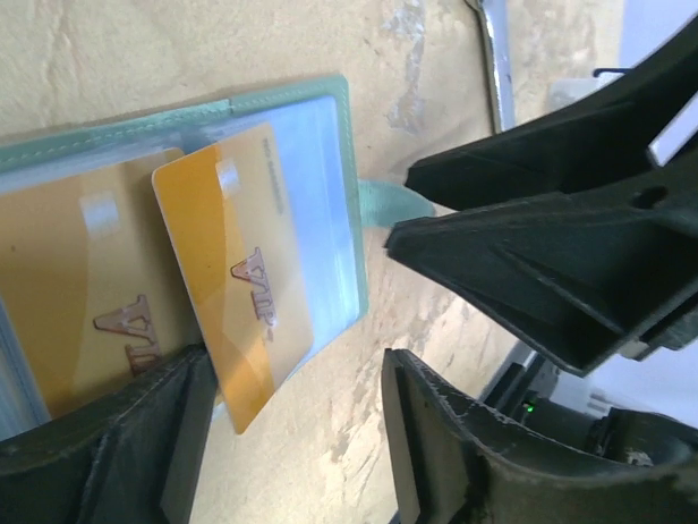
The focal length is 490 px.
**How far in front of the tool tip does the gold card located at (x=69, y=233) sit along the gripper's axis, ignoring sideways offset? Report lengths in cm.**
0.8

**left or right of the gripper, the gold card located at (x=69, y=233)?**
left

